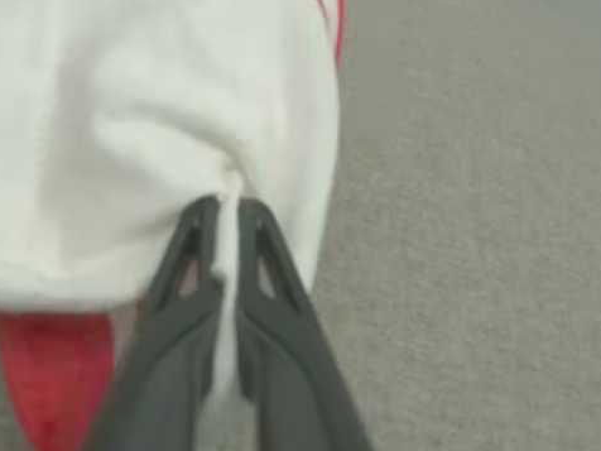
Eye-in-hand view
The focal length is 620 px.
> How much extra depth does the spot at (587, 216) have over the spot at (443, 364)?
A) 6.1 centimeters B) 3.2 centimeters
A
> How much extra depth does the spot at (368, 287) have over the spot at (39, 36)?
A) 4.9 centimeters B) 20.4 centimeters C) 12.7 centimeters D) 7.9 centimeters
D
> How much extra depth does the spot at (566, 324) have over the spot at (306, 33)?
A) 16.9 centimeters B) 8.9 centimeters
B
> Estimate the camera's range to the spot at (543, 372).
A) 19.7 centimeters B) 4.4 centimeters C) 9.3 centimeters
A
> Taking depth into account, what's the distance between the spot at (39, 36) and the spot at (587, 216)?
A) 21.0 centimeters B) 11.1 centimeters C) 39.7 centimeters
A
